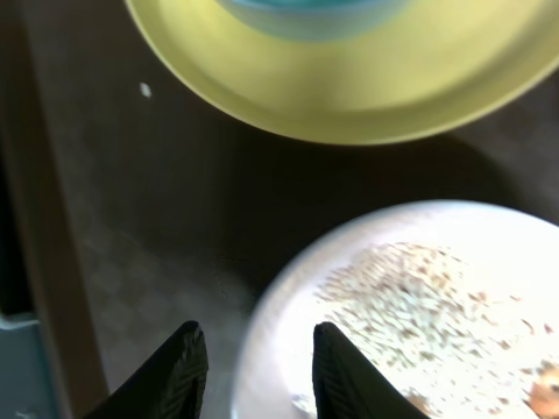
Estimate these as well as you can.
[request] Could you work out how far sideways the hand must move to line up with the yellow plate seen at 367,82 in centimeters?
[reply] right by 4
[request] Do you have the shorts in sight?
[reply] no
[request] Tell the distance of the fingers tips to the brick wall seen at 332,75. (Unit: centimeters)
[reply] brick wall not found
